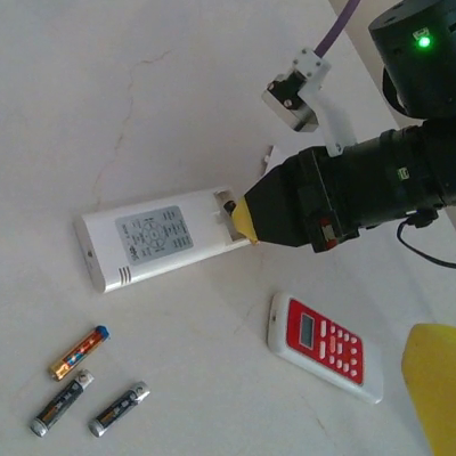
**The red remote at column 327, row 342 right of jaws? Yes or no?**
yes

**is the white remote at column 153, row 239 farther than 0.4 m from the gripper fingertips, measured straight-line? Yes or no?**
no

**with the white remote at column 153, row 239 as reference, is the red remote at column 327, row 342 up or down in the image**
down

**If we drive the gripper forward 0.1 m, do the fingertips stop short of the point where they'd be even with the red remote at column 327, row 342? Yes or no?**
yes

